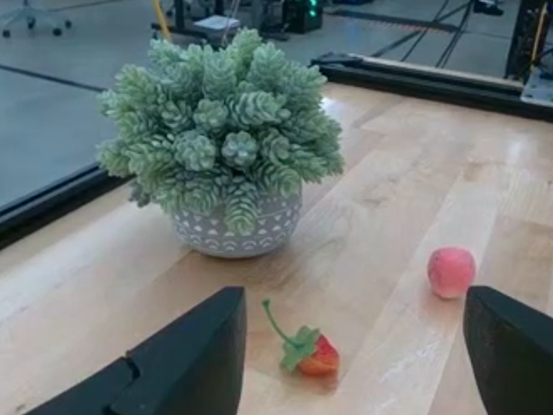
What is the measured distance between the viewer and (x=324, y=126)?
1.111ft

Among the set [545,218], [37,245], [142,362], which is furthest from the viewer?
[545,218]

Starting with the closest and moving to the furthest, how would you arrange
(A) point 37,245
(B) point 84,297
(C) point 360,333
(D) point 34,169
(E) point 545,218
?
(C) point 360,333, (B) point 84,297, (A) point 37,245, (E) point 545,218, (D) point 34,169

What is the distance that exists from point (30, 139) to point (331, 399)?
2543 millimetres

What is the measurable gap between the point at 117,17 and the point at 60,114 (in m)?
2.164

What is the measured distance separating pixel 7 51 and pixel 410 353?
4073 millimetres

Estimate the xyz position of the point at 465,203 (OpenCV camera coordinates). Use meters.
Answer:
(0.162, -0.004, 0.454)

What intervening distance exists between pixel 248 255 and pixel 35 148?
2.334m

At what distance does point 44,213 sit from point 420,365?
0.965 ft

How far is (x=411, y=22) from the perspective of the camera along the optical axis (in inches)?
153.71

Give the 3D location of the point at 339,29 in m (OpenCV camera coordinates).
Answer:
(0.476, -1.316, 4.013)

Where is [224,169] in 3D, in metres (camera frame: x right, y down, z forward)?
(-0.029, -0.021, 0.314)

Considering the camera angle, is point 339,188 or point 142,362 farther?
point 339,188

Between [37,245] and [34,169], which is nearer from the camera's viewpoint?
[37,245]

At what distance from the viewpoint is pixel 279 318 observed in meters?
0.322

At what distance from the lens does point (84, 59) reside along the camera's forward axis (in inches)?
141.81

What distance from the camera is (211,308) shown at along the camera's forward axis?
0.094 m

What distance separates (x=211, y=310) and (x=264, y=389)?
19.6cm

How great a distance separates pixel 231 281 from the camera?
354 millimetres

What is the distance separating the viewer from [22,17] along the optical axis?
417.9 cm

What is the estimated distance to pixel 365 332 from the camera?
311mm

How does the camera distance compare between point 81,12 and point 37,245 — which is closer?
point 37,245

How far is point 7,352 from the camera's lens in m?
0.297
